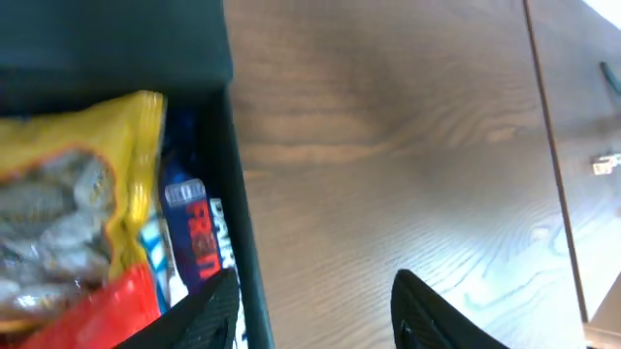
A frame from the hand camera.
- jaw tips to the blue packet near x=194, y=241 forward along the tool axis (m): 0.039
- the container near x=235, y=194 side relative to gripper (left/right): left
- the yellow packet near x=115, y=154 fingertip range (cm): 9.3
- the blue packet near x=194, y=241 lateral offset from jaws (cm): 5.0 to the left
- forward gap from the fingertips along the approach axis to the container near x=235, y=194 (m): 0.060
